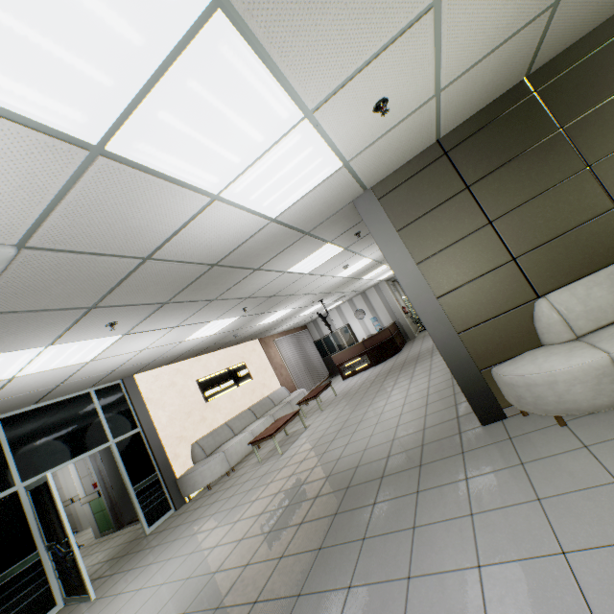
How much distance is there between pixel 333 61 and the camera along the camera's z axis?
6.40ft

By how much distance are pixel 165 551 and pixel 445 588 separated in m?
4.88

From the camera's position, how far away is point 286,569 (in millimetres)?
2984

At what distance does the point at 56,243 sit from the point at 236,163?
4.73 feet

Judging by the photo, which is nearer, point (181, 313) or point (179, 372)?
point (181, 313)

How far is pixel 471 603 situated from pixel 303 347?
1402 centimetres

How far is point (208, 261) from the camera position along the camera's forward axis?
3.75 meters

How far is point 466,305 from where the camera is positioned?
147 inches

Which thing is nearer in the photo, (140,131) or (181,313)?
(140,131)

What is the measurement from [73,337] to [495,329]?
5185 millimetres

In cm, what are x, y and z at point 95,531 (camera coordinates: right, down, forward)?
(-568, 605, 825)

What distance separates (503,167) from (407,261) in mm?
1451

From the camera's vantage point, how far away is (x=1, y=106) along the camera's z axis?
1.35 meters

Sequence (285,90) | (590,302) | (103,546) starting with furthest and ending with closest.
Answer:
(103,546)
(590,302)
(285,90)

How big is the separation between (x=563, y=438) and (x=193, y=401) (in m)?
8.35

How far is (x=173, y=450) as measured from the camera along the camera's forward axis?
7602mm

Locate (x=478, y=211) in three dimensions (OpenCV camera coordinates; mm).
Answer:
(2019, -1125, 3619)

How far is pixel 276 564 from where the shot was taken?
3.14m

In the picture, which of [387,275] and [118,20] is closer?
[118,20]

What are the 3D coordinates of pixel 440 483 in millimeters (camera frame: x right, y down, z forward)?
(1336, 1757, 3064)

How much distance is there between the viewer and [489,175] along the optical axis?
3551 millimetres

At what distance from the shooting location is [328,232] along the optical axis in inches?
193

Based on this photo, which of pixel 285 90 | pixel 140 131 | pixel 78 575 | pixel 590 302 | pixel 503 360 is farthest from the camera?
pixel 78 575
